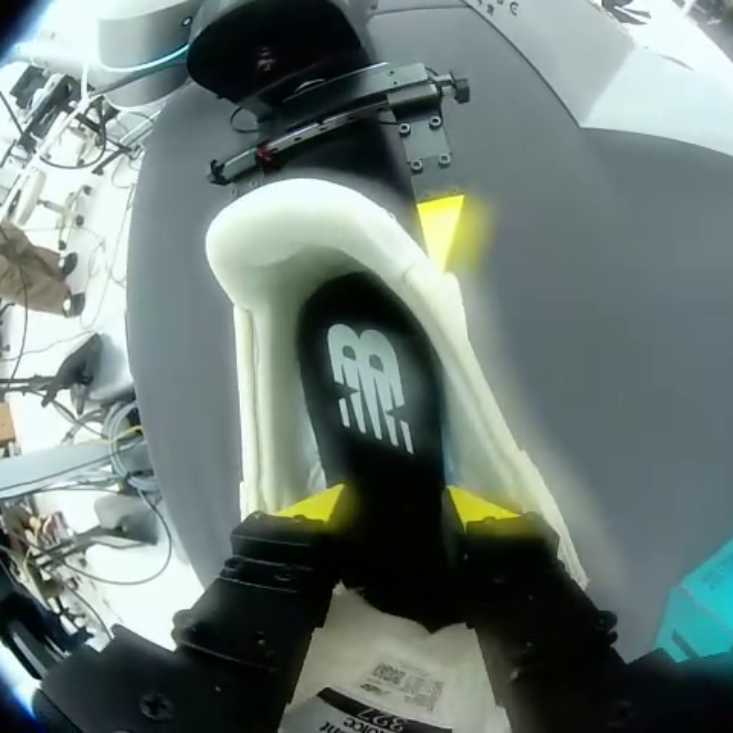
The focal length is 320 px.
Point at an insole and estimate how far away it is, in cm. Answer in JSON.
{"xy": [371, 385], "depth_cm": 13.5}
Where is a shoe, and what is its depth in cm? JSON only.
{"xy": [351, 336], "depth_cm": 12.8}
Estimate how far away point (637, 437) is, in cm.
16.4
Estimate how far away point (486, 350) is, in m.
0.169
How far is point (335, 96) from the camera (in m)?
0.110
